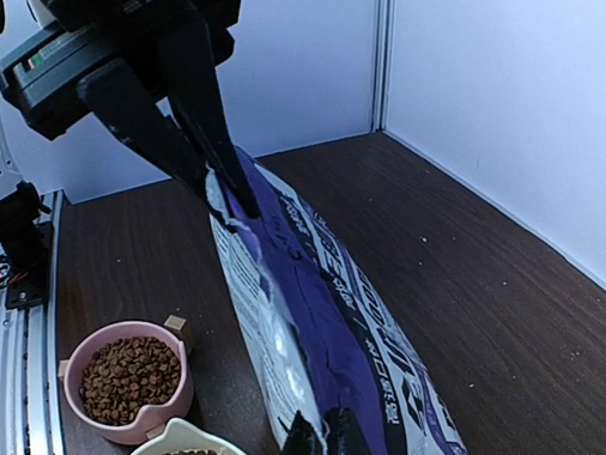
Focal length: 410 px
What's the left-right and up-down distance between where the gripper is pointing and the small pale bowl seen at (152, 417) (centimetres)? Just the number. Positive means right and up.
[-14.2, -19.2]
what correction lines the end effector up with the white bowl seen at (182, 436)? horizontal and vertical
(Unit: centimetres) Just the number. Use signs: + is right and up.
[-11.7, -20.6]
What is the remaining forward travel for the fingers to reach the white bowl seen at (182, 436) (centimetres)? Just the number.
12.5
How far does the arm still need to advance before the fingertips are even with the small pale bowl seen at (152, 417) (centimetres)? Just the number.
13.1
